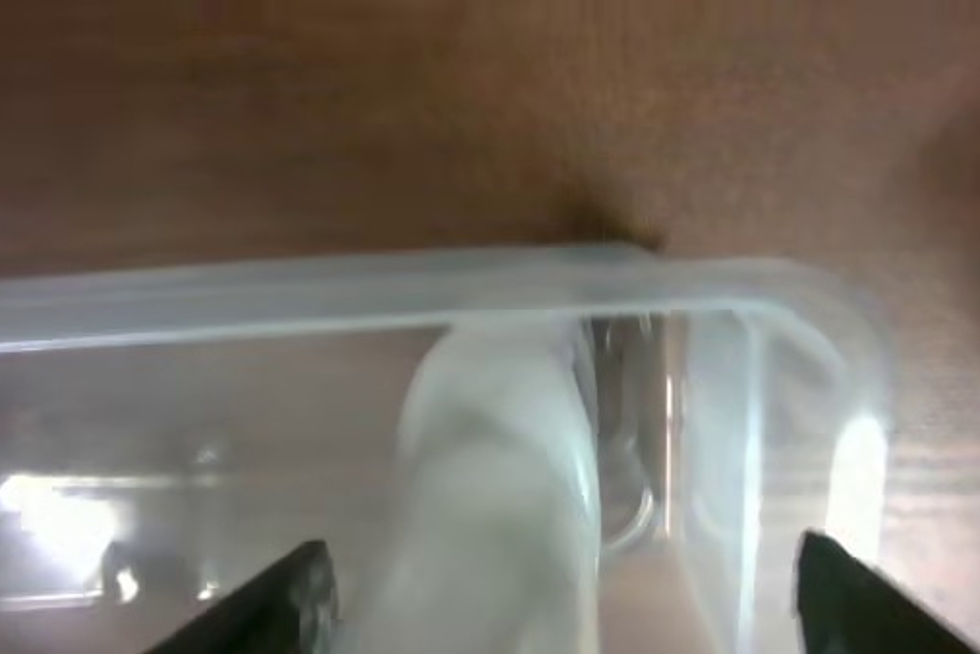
distance gripper fingertips→the container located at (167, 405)?

0.157 meters in a straight line.

